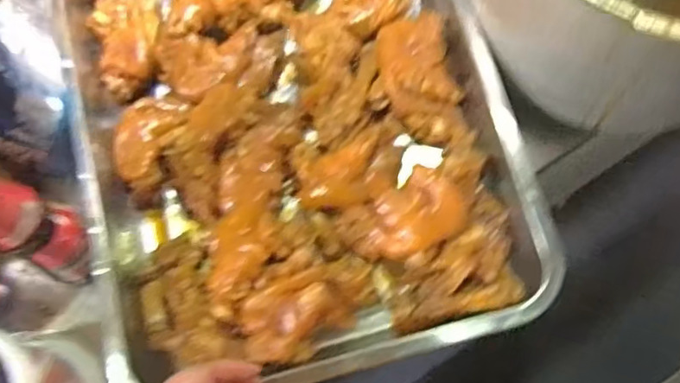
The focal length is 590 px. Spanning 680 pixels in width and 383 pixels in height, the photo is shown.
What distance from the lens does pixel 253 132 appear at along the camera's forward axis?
0.59 metres

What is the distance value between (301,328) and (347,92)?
0.769 feet

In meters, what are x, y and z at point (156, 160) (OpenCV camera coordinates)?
(-0.178, -0.029, 0.592)

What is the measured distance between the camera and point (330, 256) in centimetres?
57.2

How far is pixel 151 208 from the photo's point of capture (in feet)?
1.98

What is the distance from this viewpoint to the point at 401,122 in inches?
23.69

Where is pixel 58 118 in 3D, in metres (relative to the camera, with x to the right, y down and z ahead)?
(-0.262, -0.067, 0.575)

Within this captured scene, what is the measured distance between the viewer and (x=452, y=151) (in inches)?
22.84

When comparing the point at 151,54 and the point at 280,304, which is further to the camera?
the point at 151,54

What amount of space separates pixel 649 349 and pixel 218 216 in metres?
1.13

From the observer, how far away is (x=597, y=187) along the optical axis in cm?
134.6

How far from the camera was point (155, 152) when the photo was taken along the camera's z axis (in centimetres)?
59.3

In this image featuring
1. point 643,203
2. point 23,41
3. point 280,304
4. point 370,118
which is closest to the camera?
point 280,304

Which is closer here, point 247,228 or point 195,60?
point 247,228

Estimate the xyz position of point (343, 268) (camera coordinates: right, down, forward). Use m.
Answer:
(0.004, 0.075, 0.571)

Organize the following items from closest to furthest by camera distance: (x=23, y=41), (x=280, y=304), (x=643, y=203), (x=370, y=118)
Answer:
(x=280, y=304)
(x=370, y=118)
(x=23, y=41)
(x=643, y=203)

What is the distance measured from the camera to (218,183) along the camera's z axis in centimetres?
58.6

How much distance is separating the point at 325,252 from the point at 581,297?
1007mm

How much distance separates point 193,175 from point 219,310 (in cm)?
13.2

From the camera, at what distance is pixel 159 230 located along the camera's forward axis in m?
0.61

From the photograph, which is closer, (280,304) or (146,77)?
(280,304)

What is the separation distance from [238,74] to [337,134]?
117 millimetres

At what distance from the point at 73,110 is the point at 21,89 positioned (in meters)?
0.07
